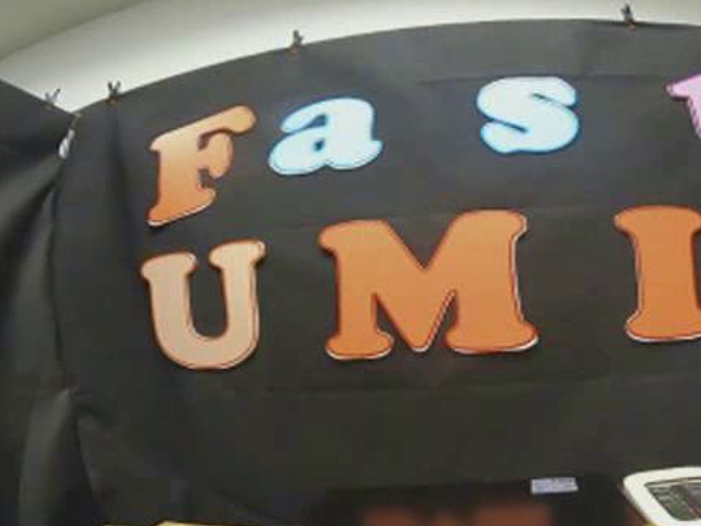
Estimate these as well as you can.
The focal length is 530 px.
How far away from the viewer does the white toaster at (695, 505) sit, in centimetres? 43.5
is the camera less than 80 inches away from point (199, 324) Yep
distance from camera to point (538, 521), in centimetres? 43.8
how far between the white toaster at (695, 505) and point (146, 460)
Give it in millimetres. 1072
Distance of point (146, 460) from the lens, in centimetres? 105.2
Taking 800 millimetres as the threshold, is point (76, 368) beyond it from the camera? Yep
